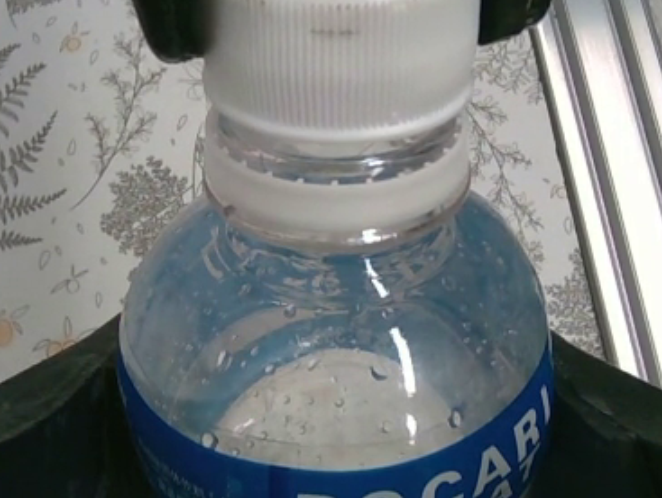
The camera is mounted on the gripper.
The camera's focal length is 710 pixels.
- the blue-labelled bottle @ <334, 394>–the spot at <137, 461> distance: 1.7 inches.
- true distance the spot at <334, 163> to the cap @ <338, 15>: 0.6 inches.
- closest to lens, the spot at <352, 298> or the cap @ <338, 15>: The cap @ <338, 15>.
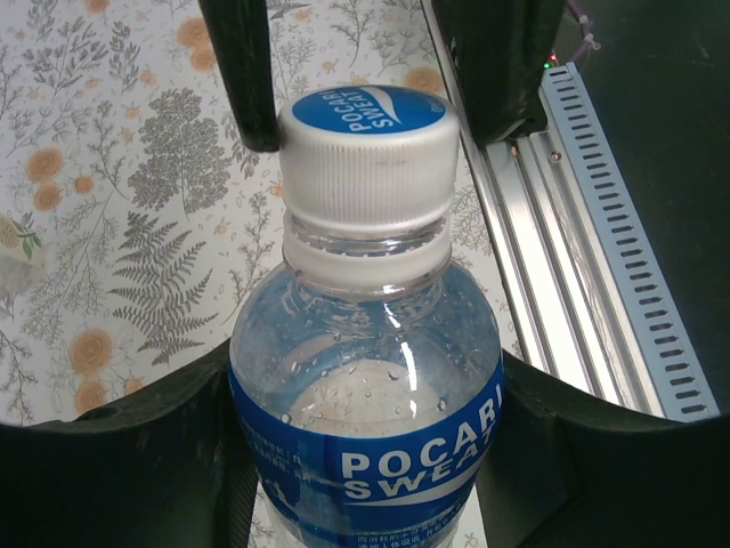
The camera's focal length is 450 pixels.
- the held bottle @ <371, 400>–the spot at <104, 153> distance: 19.4 inches.
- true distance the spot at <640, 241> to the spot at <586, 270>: 2.2 inches.
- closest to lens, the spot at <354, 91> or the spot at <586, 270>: The spot at <354, 91>.
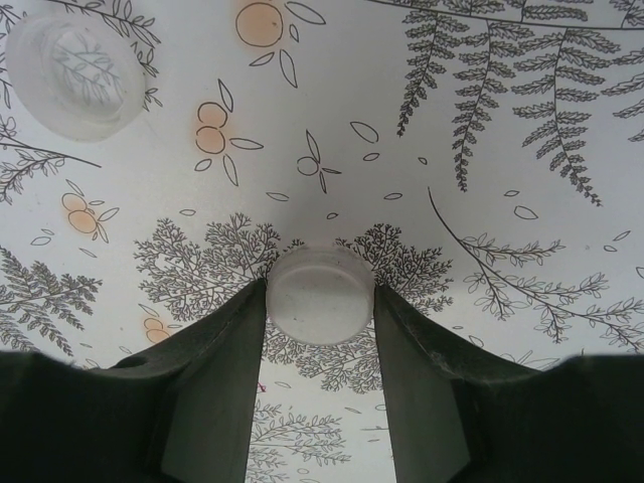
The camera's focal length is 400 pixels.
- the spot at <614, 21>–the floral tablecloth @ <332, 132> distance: 3.1 inches.
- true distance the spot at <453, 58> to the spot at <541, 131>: 1.4 inches.
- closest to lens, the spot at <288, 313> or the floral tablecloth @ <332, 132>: The floral tablecloth @ <332, 132>.
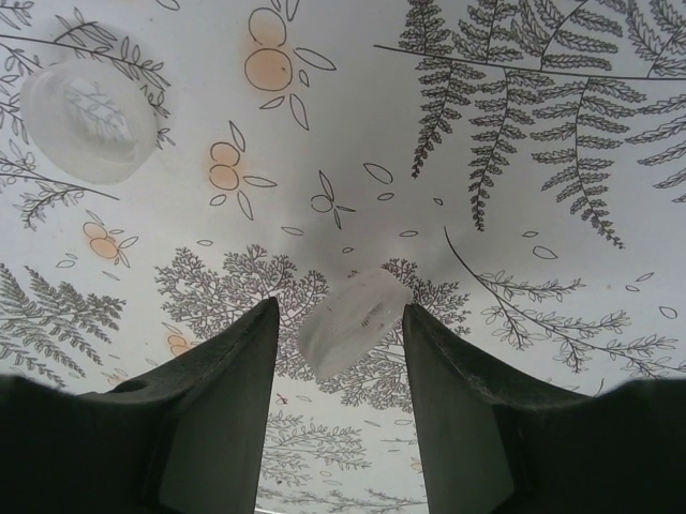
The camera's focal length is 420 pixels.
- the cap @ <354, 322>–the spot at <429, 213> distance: 1.8 inches.
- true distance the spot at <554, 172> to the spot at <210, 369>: 4.1 inches.
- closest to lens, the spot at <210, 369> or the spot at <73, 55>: The spot at <210, 369>.
